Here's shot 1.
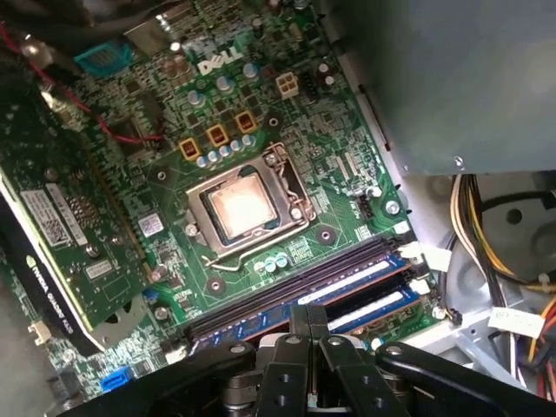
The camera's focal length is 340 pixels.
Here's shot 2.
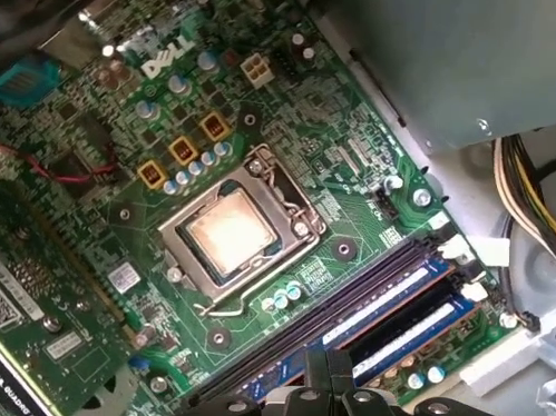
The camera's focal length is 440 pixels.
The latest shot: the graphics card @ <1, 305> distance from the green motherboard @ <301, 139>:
0.14 m
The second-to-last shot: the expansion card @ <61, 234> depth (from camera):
0.15 m
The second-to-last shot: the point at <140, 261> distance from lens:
0.20 m
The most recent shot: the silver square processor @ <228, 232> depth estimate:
0.21 m
